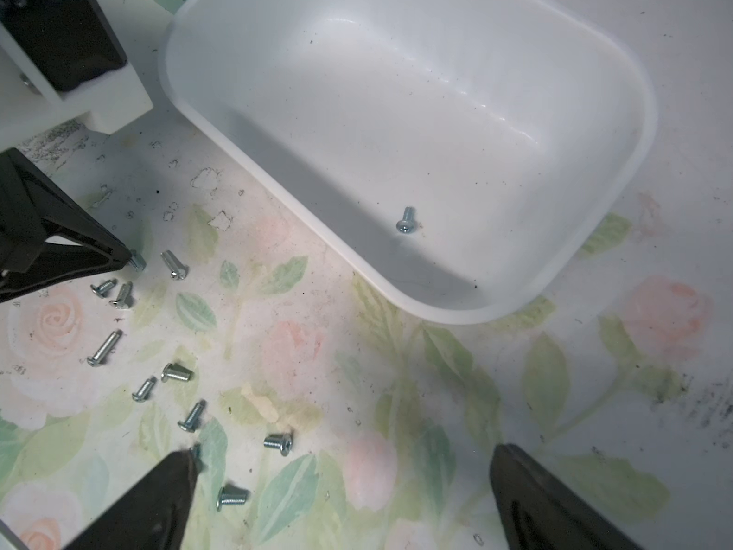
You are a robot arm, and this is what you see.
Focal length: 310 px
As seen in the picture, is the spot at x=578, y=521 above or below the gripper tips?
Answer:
below
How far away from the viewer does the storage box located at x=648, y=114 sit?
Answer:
14.4 cm
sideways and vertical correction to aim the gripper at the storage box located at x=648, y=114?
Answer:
14.4 cm right; 8.7 cm up
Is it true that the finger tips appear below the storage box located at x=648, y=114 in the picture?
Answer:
yes
